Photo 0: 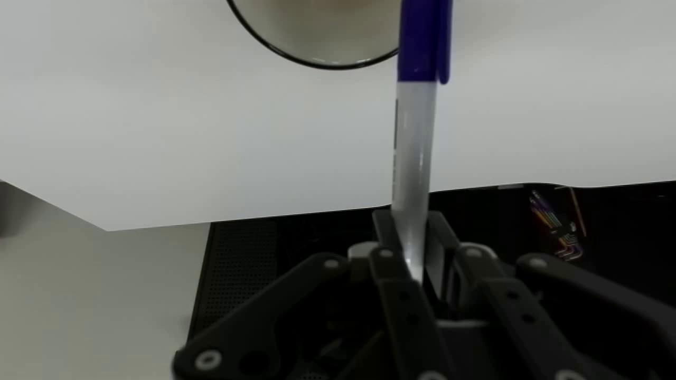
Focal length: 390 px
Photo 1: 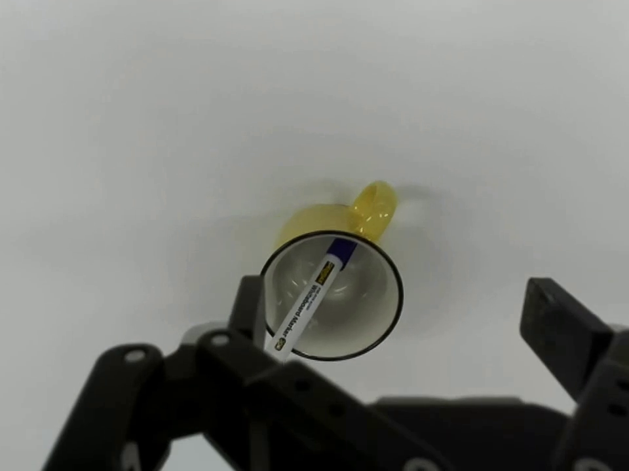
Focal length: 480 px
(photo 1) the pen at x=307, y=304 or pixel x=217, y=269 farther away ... pixel x=217, y=269
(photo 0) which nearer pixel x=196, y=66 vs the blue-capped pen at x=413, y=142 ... the blue-capped pen at x=413, y=142
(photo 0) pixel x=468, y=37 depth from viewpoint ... 11.4 in
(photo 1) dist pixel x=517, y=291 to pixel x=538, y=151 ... 4.6 in
